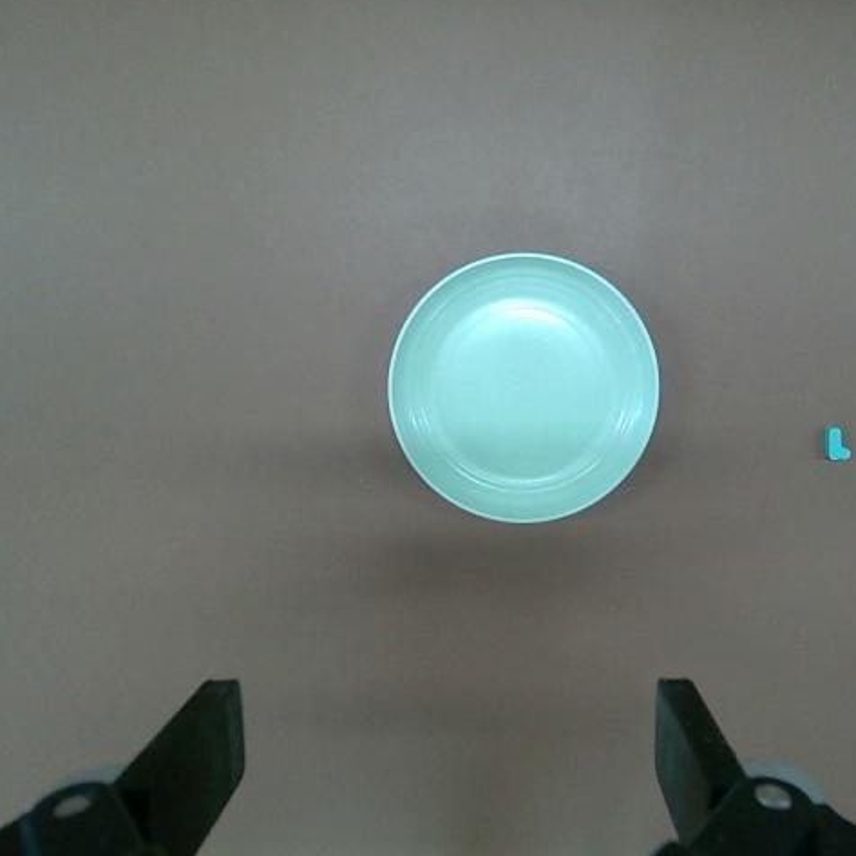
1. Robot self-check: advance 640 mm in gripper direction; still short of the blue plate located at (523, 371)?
No.
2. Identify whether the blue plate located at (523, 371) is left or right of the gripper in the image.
Right.
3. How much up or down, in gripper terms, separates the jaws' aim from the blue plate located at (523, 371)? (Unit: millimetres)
Up: 73 mm.
